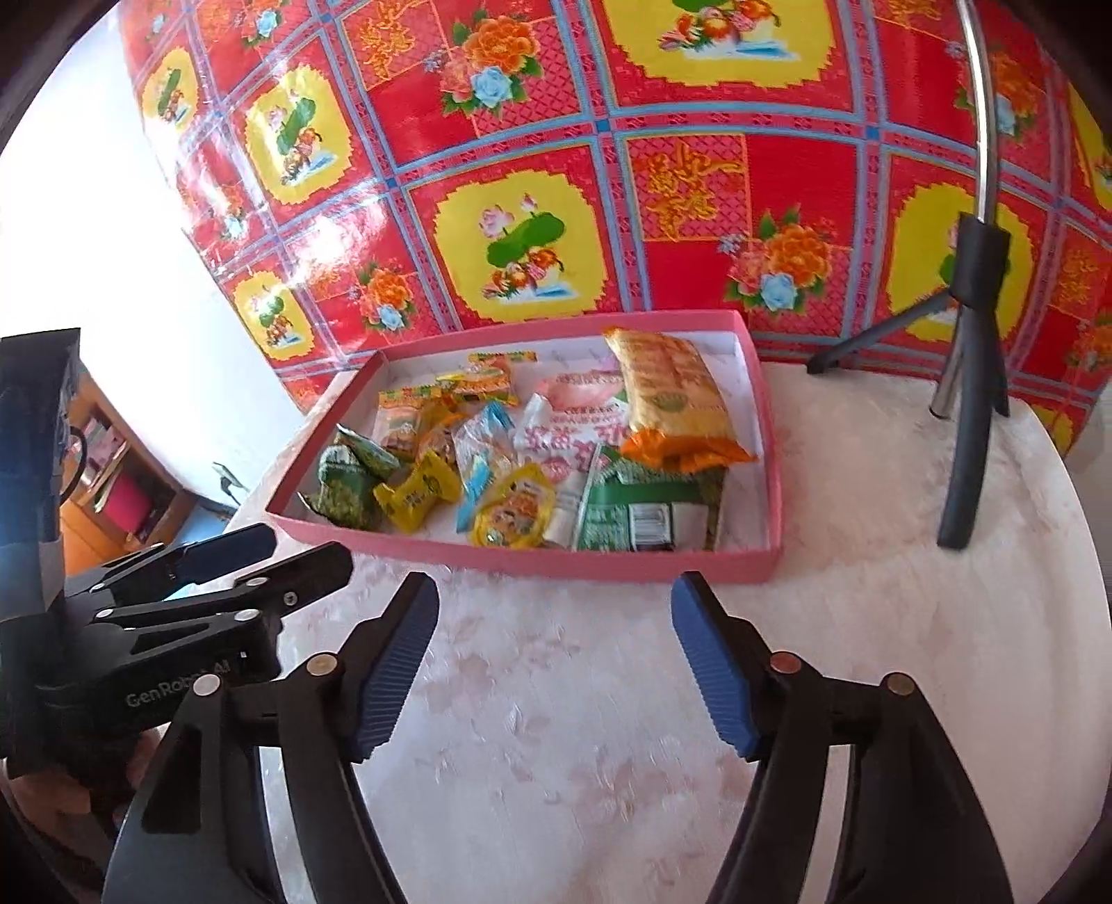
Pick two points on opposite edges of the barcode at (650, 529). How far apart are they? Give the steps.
Actual span ~ 1.8 cm
Edges: (649, 503), (652, 550)
Span in pixels = sqrt((652 - 649)**2 + (550 - 503)**2) = 47 px
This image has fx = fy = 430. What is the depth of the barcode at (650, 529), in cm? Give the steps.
Depth = focal length * actual span / span in pixels = 430 * 1.8 / 47 = 16.5 cm
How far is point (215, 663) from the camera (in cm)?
7.4
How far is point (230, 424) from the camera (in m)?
0.605
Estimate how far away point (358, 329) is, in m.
0.340
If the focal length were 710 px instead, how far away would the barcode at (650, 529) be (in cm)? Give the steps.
Depth = focal length * actual span / span in pixels = 710 * 1.8 / 47 = 27.2 cm
